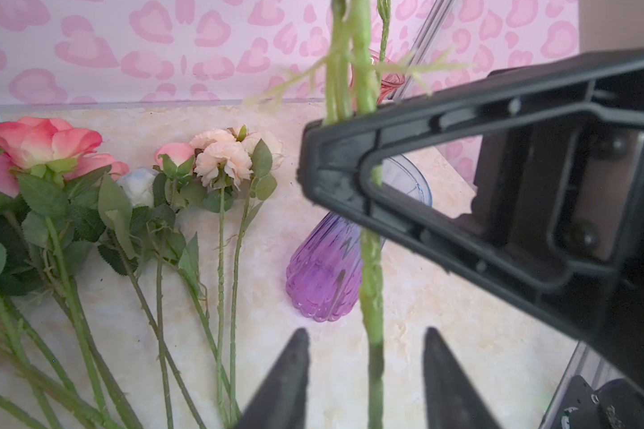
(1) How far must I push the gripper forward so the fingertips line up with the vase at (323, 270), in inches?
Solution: roughly 7.9in
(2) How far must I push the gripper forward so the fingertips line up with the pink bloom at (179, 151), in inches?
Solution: roughly 13.4in
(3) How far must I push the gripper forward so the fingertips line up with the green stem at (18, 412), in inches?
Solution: roughly 2.7in
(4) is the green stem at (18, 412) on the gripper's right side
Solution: no
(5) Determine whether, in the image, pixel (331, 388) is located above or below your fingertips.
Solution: below
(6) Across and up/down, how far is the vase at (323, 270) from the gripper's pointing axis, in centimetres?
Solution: left by 4.4cm, down by 16.1cm
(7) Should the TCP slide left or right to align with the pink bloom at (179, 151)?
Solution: left
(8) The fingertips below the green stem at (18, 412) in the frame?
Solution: no
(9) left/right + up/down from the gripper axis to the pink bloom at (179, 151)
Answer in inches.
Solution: left by 10.2in, down by 3.2in
